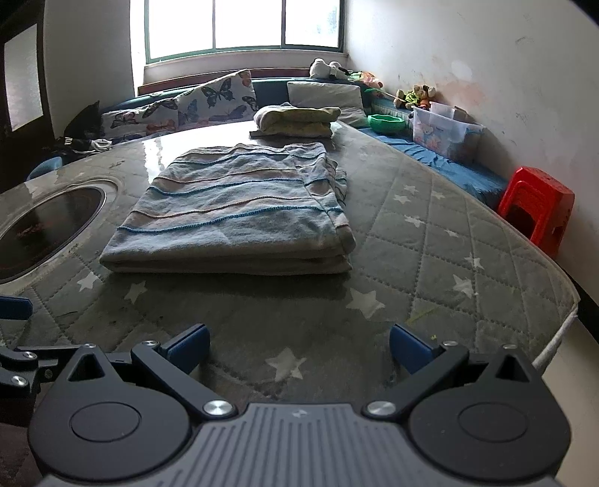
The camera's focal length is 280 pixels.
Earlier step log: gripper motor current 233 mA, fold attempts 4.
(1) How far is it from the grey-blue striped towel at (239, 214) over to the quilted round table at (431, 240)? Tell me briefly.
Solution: Roughly 17.5 cm.
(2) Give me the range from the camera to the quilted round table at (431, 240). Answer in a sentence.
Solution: I'd estimate 24.3 cm.
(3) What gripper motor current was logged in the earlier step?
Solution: 233 mA
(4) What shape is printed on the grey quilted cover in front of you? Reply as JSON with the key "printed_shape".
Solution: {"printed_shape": "star"}
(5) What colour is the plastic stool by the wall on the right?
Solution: The plastic stool is red.
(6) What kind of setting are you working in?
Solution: You are indoors in a home-like room with a window, cushions and toys in the background.
